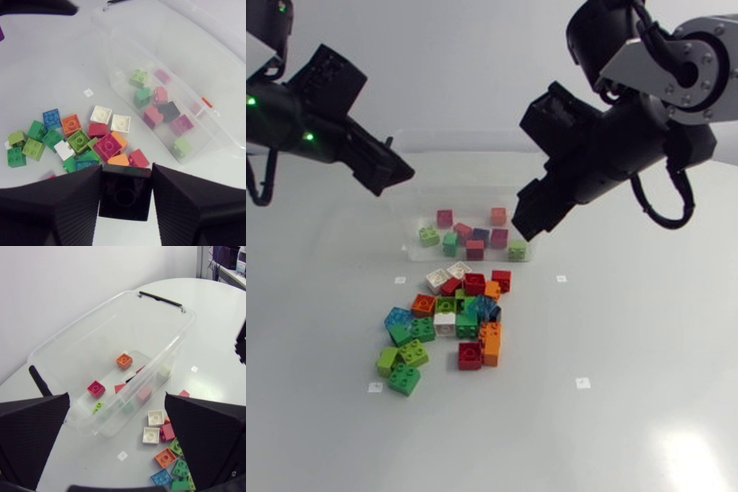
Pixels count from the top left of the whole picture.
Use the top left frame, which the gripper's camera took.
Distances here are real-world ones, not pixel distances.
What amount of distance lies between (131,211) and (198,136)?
15.0 centimetres

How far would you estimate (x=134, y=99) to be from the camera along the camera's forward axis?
323 millimetres

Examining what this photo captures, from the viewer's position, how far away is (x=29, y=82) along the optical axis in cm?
38.2

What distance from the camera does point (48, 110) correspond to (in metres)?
0.353

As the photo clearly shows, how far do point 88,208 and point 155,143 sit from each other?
27.2 centimetres

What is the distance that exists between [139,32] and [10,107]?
1.026ft

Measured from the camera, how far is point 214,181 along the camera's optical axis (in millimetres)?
307

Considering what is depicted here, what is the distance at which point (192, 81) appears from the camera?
0.370m

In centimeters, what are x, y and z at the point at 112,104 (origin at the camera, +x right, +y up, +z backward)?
(-2.0, 3.6, -36.7)

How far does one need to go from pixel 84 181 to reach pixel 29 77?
40.2 centimetres

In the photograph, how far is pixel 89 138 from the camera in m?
0.307

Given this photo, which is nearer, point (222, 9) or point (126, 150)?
point (126, 150)

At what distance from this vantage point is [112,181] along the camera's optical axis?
0.101m

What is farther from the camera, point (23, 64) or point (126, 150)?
point (23, 64)

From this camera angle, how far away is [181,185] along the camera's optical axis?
6.2 centimetres

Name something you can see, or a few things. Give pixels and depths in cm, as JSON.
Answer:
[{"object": "dark brick", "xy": [124, 197], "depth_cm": 10.2}]

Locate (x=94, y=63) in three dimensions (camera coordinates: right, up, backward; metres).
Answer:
(-0.066, 0.140, -0.416)

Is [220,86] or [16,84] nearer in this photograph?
[220,86]
